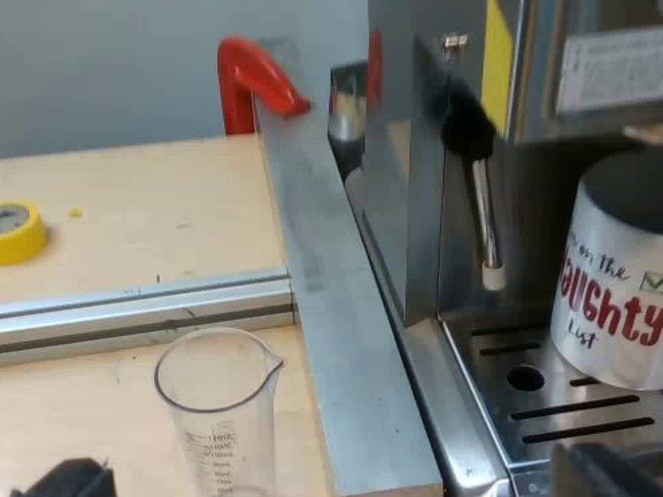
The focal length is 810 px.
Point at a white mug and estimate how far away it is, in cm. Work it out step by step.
Location: (644, 285)
Edge pixels: (641, 151), (641, 388)
Size in the image = 388 − 151 = 237 px
Actual size ≈ 11.7 cm
Distance from the camera = focal length × actual size / size in the image = 810 × 11.7 / 237 = 40.0 cm
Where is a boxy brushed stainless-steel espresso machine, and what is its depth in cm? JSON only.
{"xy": [581, 75], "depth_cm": 26.2}
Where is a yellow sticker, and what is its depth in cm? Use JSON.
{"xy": [498, 39], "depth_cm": 27.0}
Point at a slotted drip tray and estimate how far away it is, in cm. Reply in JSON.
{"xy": [540, 402], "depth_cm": 41.4}
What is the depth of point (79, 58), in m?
0.799
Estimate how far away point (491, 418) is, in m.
0.407
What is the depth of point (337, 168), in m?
0.605
